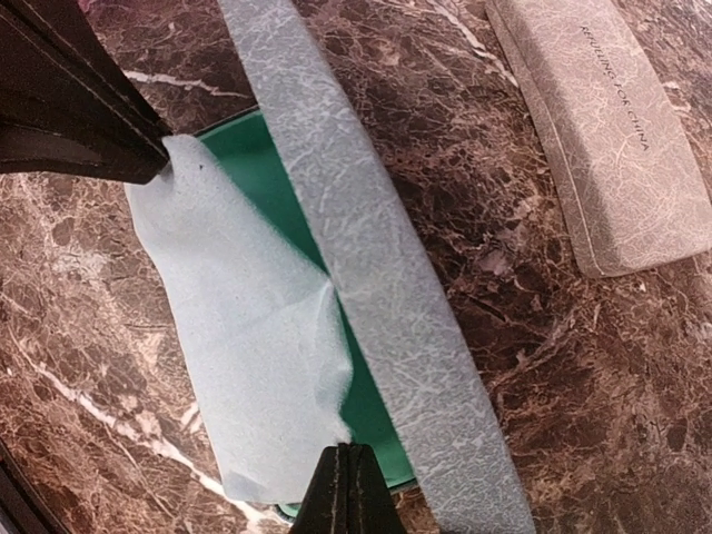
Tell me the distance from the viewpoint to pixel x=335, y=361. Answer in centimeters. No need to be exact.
Roughly 12 centimeters.
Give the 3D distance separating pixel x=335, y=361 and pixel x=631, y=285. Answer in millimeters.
Looks like 138 millimeters.
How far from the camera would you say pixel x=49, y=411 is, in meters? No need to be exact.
About 0.15 meters.
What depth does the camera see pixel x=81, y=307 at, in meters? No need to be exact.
Roughly 0.16 meters.
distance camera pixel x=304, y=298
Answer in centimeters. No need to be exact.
Close to 12 centimeters.
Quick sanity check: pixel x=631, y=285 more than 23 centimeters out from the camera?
No.
